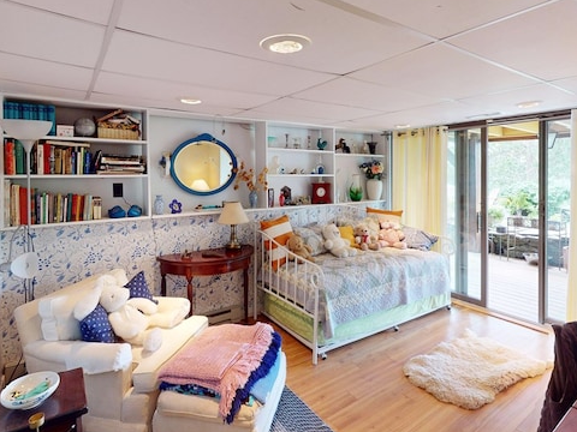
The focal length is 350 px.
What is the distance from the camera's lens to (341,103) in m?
2.90

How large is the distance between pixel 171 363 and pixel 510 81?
2.68m

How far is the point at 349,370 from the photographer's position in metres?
2.87

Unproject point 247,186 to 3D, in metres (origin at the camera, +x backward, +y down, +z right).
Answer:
(-3.89, -0.33, -0.48)

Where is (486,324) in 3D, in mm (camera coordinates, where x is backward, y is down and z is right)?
(-3764, 1102, 1981)

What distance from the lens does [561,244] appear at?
3715 mm

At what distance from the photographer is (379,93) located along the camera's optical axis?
255cm

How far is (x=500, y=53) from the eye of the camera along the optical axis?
1.79m

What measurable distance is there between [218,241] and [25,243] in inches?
65.6

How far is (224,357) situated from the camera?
6.35 feet

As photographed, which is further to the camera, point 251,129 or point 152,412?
point 251,129

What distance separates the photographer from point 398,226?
438 cm

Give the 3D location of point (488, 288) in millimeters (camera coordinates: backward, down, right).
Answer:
(-4267, 835, 2275)

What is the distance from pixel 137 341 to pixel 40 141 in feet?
5.59

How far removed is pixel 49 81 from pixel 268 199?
7.86 ft

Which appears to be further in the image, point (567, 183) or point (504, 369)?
point (567, 183)

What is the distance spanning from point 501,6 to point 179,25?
3.82 ft

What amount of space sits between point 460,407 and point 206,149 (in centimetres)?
300

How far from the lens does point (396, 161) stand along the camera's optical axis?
4.96 meters

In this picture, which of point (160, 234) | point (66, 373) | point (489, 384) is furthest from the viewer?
point (160, 234)

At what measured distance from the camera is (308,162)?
446 cm

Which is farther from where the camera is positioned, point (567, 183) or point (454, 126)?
point (454, 126)

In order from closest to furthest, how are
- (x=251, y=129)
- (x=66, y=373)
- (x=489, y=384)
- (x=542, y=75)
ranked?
(x=66, y=373) → (x=542, y=75) → (x=489, y=384) → (x=251, y=129)
